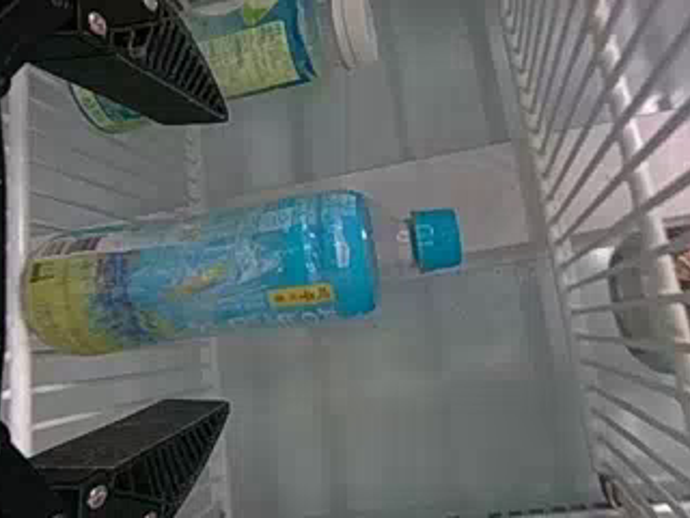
Prompt: Locate a blue bottle with one point.
Response: <300, 268>

Prompt: What's the z-distance of the point at <499, 201> from the camera? [centimeters] Roughly is fine.
Response: 36 centimeters

